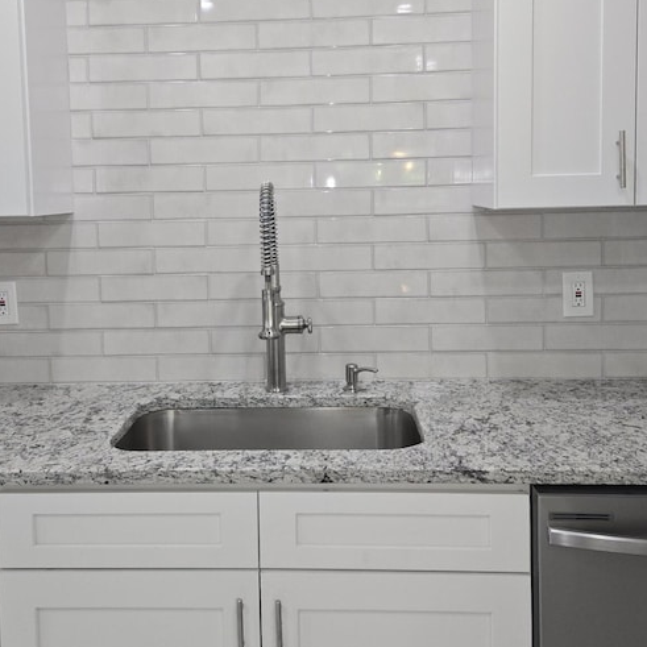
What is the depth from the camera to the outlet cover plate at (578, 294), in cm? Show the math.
Edges: (578, 272), (578, 317)
Physical size across the view: about 12.9 cm
Size in pixels = 317 - 272 = 45 px
Focal length: about 790 px
Distance from the camera = focal length * physical size / size in pixels = 790 * 12.9 / 45 = 226.5 cm
